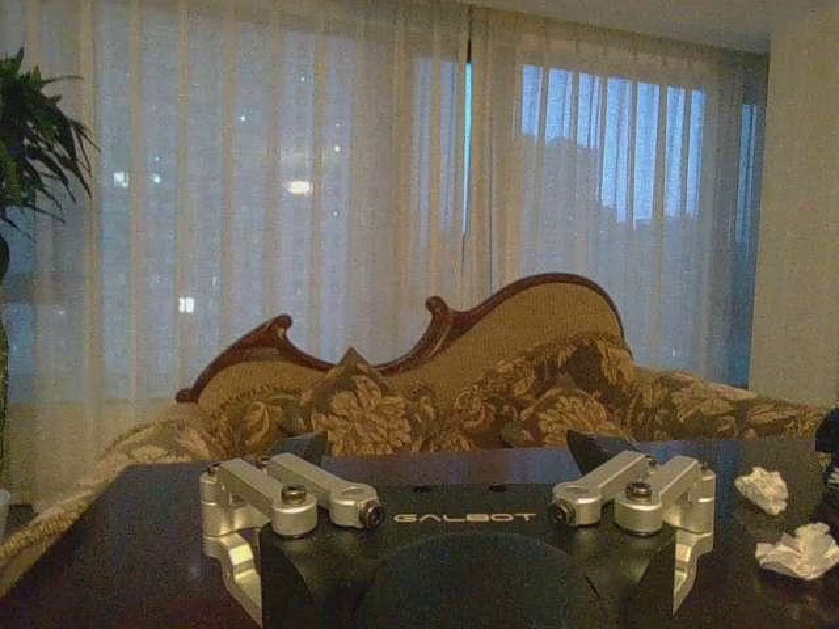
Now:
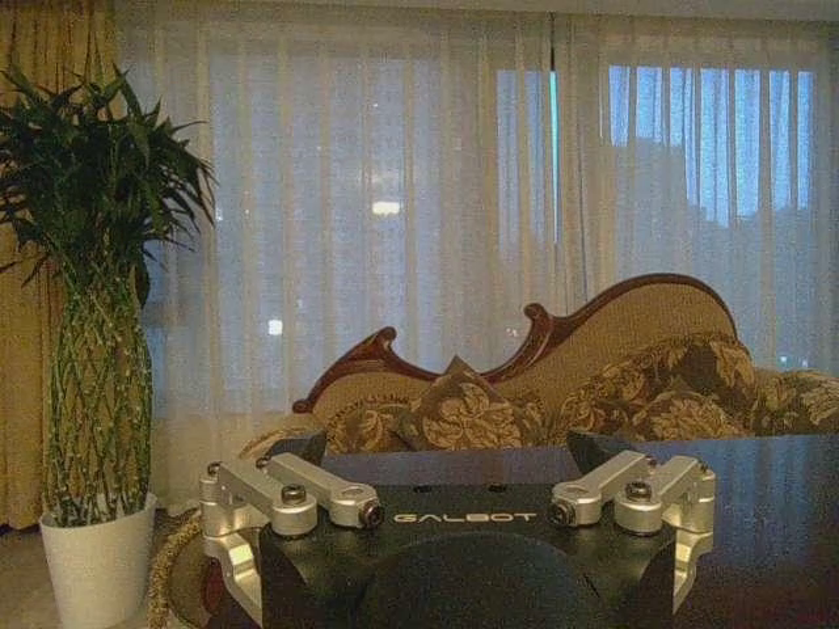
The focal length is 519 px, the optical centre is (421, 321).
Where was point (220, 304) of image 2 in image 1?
[101, 281]
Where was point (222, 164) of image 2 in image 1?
[107, 129]
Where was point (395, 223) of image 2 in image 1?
[300, 204]
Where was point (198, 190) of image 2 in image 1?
[72, 154]
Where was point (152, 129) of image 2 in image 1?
[11, 78]
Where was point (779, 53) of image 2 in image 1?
[676, 70]
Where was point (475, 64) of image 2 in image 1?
[390, 47]
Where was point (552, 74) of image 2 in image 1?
[468, 66]
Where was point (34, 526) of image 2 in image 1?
out of view
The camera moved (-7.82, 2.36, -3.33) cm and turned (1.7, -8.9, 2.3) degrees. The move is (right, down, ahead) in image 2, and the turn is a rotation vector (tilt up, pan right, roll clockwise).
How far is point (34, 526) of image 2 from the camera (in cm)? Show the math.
In image 1: out of view, so can't triangulate
Estimated depth ≈ 228.3 cm
